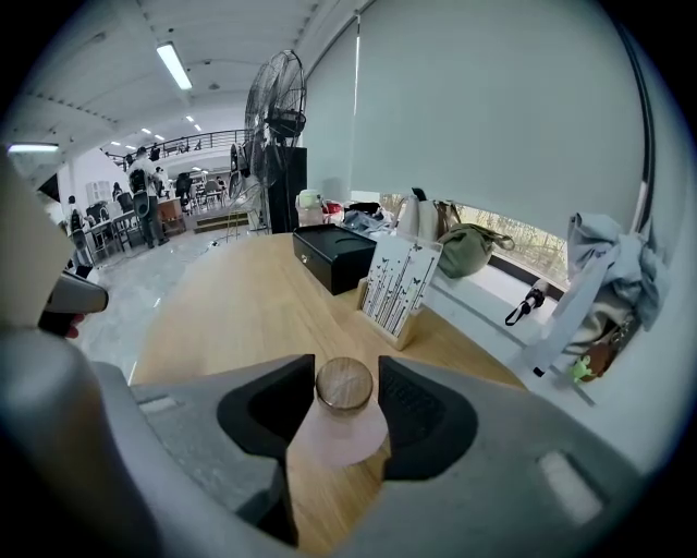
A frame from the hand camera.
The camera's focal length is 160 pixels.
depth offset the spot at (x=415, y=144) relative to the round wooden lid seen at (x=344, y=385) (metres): 0.66
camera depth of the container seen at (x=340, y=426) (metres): 0.13
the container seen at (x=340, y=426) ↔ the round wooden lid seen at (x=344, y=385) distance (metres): 0.10
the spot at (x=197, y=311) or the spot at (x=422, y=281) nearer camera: spot at (x=422, y=281)
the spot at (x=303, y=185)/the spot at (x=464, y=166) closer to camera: spot at (x=464, y=166)
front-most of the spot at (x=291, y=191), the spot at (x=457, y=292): spot at (x=457, y=292)
